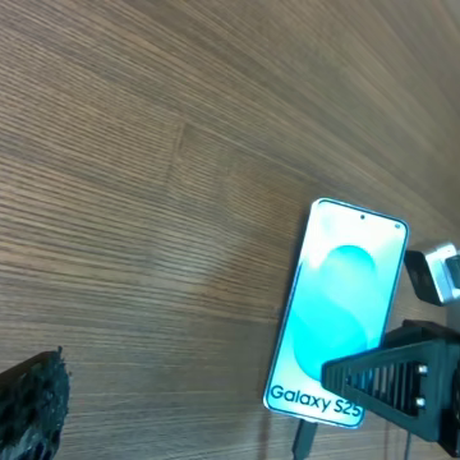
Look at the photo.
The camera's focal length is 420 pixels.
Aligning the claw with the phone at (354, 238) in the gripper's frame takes 5.9 centimeters right and 5.7 centimeters down.
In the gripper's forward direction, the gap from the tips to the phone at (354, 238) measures 18.2 centimeters.
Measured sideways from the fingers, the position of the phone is 5.9 centimeters right.
